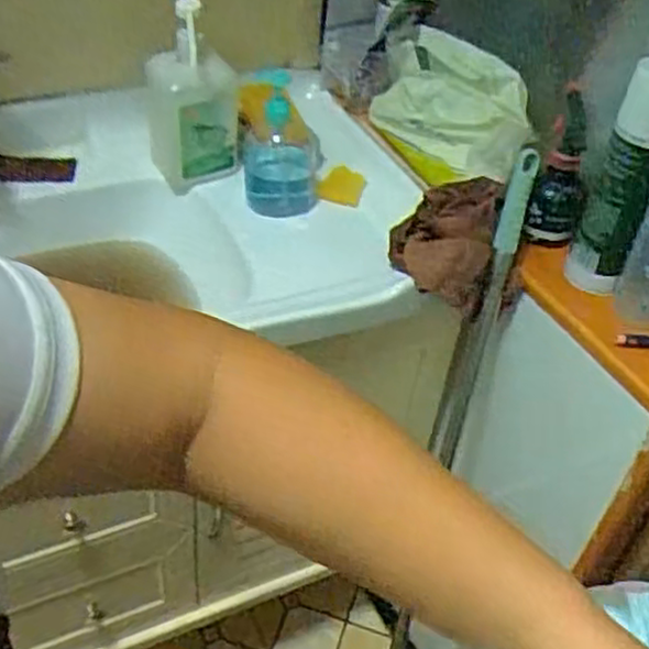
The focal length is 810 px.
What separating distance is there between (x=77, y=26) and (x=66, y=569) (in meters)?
0.69

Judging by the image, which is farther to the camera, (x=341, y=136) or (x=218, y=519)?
(x=341, y=136)

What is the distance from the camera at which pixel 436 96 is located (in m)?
1.07

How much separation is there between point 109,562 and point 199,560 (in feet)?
0.47

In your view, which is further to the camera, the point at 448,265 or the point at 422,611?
the point at 448,265

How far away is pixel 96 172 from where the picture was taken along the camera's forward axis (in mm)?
1120

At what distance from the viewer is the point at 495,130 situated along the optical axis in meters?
1.03

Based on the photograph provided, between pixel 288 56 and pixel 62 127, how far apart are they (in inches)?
15.04

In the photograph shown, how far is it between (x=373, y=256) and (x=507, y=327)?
0.20 metres

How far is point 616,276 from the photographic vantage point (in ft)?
2.83

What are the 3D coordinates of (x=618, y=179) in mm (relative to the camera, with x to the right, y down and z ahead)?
(309, -152, 854)

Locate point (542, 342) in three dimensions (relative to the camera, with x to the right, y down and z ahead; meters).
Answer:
(0.237, 0.020, 0.879)

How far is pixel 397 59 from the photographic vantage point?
112.3 cm

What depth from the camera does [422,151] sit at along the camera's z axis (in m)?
1.10

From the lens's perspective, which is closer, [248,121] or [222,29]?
[248,121]

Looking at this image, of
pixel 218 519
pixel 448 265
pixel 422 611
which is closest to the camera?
pixel 422 611

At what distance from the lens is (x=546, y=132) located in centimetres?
96.6

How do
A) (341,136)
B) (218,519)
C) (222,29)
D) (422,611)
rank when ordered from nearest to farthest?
(422,611) → (218,519) → (341,136) → (222,29)

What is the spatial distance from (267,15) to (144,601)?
883mm

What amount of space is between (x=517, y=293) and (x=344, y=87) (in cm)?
50.9

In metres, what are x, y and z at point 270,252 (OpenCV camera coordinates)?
(-0.071, -0.093, 1.053)

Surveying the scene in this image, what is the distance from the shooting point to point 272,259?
1.05 meters

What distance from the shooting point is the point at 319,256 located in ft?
3.41
